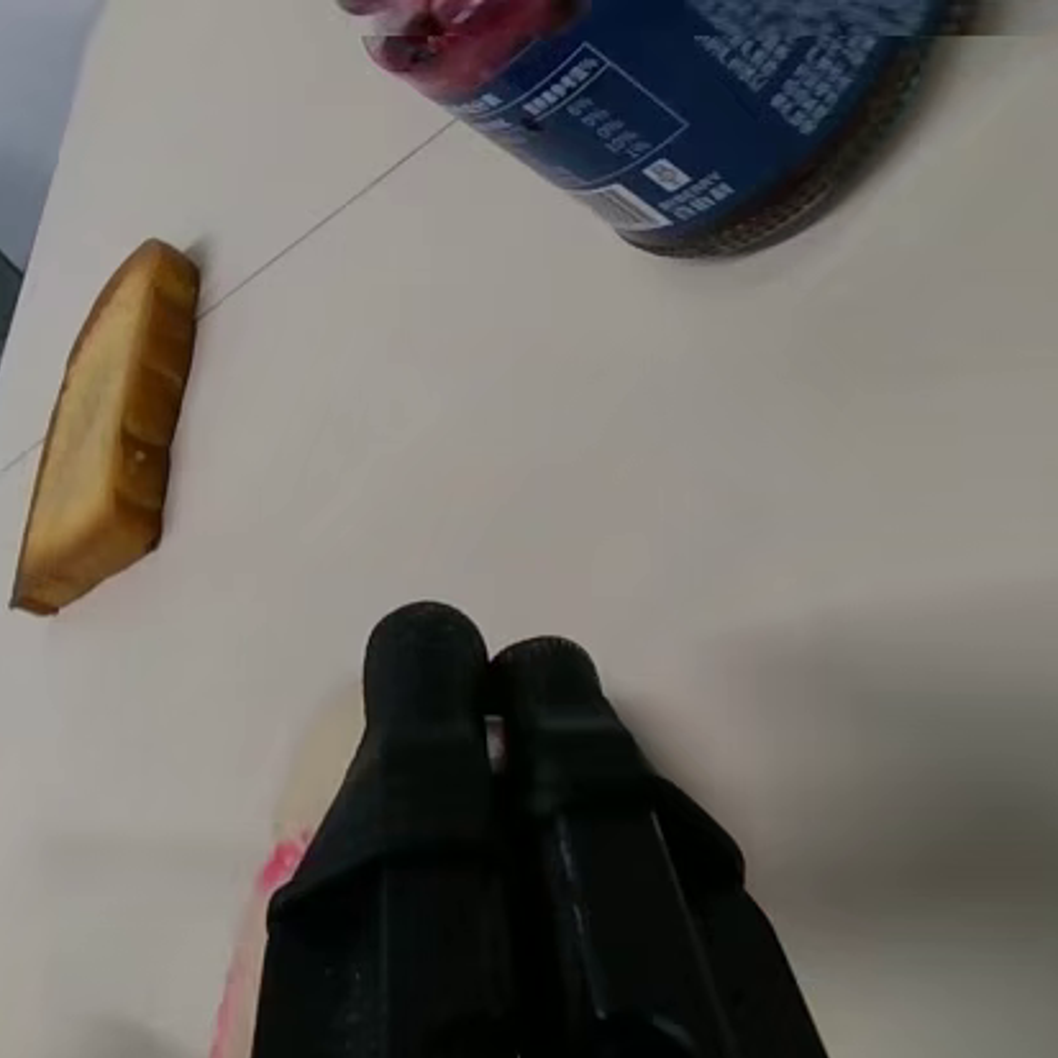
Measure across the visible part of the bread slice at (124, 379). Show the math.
True span ≈ 13.9 cm
Opposite edges: (79, 596), (154, 242)
Apparent span = √((154 − 79)² + (596 − 242)²) = 362 px
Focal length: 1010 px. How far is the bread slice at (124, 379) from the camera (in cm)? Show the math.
Depth = focal length × true span ÷ apparent span = 1010 × 13.9 ÷ 362 = 38.8 cm
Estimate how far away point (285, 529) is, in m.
0.268
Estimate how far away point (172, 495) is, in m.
0.347
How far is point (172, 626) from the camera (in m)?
0.316
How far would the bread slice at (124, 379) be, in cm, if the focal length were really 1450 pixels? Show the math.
Depth = focal length × true span ÷ apparent span = 1450 × 13.9 ÷ 362 = 55.7 cm
